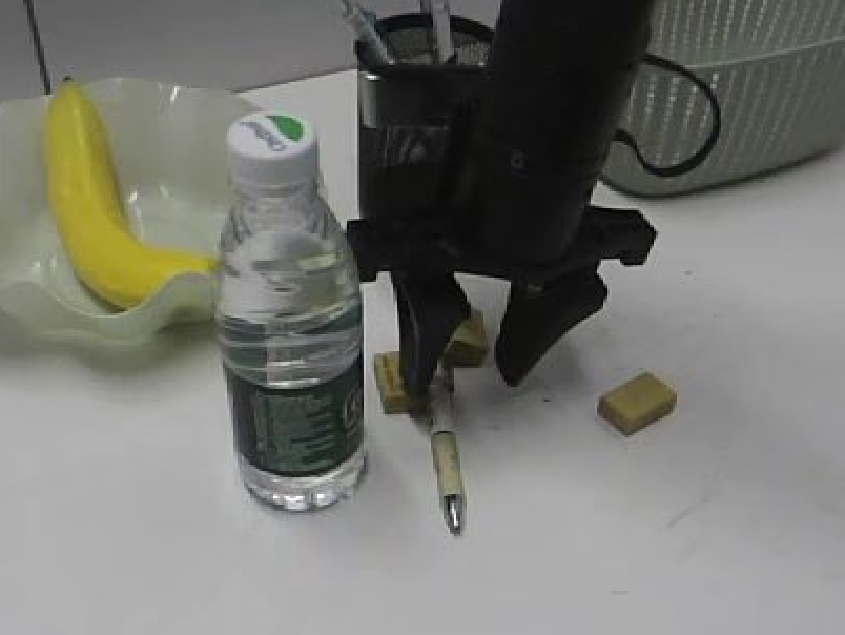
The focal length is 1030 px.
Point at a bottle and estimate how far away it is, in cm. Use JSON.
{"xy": [289, 282], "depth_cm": 36.6}
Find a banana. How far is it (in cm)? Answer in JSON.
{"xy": [125, 270], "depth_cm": 52.2}
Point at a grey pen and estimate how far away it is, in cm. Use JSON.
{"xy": [446, 501], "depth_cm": 46.0}
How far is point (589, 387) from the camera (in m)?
0.516
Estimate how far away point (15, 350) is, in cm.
52.8
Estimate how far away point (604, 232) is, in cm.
43.6
